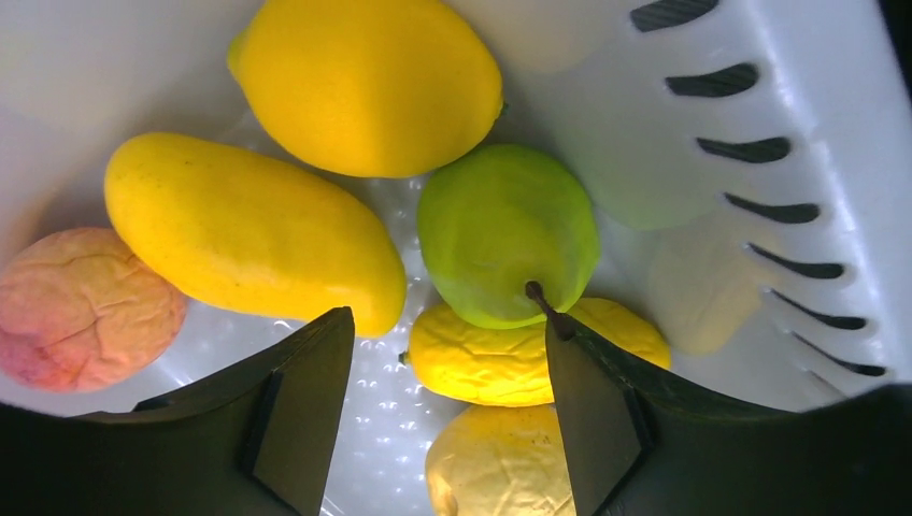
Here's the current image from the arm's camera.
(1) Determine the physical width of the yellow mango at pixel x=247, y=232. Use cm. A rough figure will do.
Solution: 6 centimetres
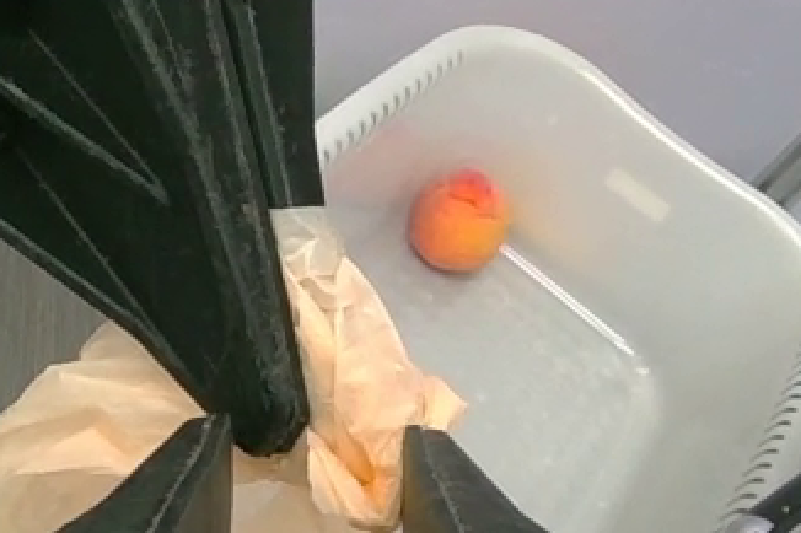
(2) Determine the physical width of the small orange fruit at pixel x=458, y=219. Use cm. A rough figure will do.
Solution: 7 centimetres
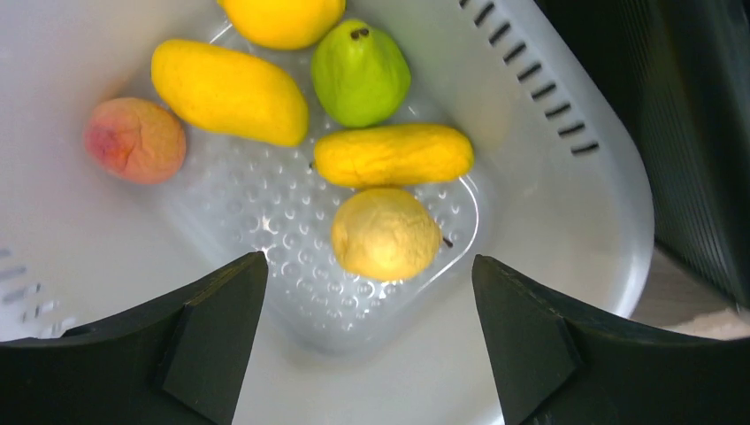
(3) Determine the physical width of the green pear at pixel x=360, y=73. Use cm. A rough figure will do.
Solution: 7 centimetres
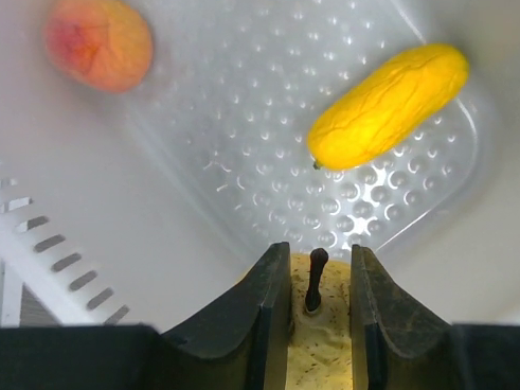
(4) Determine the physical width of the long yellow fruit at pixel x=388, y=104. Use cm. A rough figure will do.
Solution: 5 centimetres
